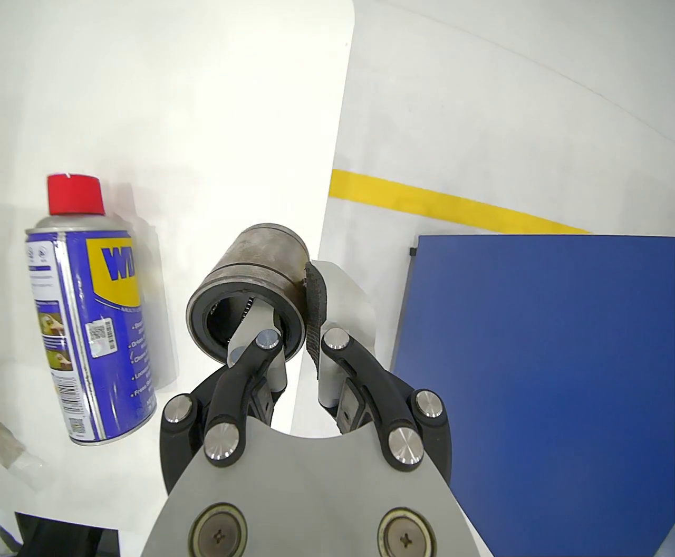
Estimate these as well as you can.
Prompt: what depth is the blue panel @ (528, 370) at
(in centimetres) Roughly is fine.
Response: 46 centimetres

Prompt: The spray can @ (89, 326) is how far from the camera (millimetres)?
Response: 165 millimetres

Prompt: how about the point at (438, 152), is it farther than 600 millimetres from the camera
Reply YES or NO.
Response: YES

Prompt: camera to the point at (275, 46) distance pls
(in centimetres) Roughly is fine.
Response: 20 centimetres

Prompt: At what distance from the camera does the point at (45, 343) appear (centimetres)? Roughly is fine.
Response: 16 centimetres

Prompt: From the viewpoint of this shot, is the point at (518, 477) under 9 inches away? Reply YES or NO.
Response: NO

